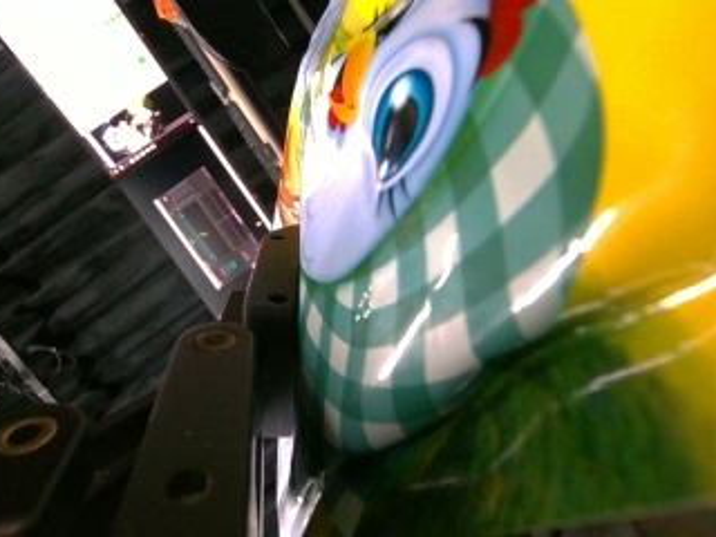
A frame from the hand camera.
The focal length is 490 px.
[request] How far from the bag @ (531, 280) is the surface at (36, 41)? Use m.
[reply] 2.08
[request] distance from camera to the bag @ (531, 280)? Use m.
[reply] 0.06
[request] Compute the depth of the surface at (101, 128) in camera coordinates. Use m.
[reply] 1.66
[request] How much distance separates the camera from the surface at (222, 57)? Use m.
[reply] 1.00
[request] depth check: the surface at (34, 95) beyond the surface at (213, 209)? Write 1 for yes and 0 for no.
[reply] 1
